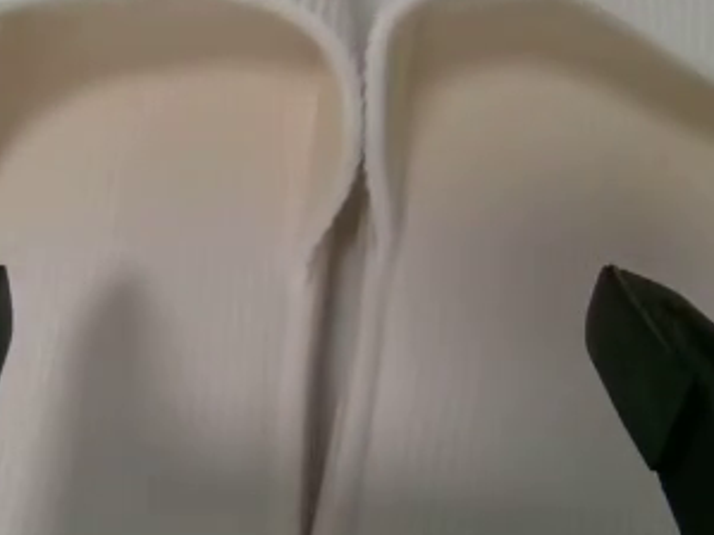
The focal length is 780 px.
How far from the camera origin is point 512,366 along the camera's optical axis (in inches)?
5.96

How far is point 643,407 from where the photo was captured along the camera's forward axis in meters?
0.114

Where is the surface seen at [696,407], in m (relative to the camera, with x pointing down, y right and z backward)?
(0.018, 0.043, -0.105)

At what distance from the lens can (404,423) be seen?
139 millimetres

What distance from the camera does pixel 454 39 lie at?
176mm

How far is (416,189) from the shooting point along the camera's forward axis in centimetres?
16.7

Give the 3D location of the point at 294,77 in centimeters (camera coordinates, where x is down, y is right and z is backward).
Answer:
(-4.2, -1.4, -17.5)

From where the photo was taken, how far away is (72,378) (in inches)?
5.50

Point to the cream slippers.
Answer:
(137, 497)

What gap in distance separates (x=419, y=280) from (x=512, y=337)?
0.068 ft

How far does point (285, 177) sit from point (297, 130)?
0.040ft

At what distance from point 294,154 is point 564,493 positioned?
3.39 inches

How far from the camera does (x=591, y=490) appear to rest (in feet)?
0.487

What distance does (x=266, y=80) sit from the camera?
17.3cm

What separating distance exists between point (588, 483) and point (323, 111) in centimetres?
9.2
